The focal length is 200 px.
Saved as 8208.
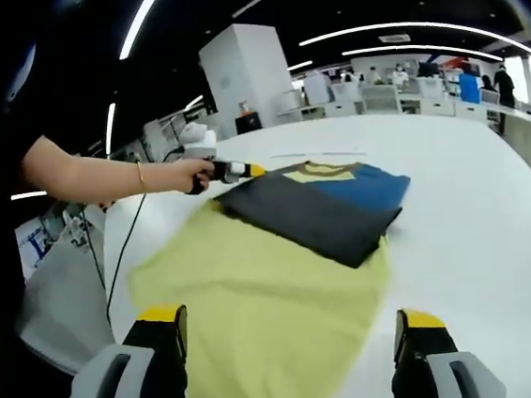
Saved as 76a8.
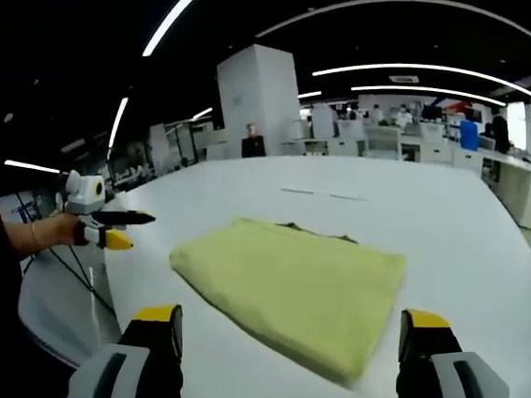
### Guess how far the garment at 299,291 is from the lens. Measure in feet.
Around 0.8 ft.

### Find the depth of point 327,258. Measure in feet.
Its depth is about 0.9 ft.

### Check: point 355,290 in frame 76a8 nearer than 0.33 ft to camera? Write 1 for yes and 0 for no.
0

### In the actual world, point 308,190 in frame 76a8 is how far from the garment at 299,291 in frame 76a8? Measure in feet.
Just about 1.3 ft.

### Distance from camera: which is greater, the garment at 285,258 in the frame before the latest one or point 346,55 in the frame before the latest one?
Point 346,55 in the frame before the latest one is farther.

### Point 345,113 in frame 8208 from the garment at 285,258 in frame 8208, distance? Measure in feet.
Roughly 7.7 ft.

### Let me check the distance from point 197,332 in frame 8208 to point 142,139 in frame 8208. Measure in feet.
Approximately 20.4 ft.

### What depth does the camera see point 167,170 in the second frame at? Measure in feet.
About 17.9 ft.

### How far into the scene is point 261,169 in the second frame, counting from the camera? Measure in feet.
Around 3.4 ft.

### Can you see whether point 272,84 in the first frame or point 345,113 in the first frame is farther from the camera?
The farther one is point 272,84 in the first frame.

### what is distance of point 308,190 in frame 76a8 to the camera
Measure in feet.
2.0 ft from the camera.

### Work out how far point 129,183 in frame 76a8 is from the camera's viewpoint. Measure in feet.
14.3 ft from the camera.

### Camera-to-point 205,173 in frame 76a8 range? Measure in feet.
Depth: 4.3 ft.

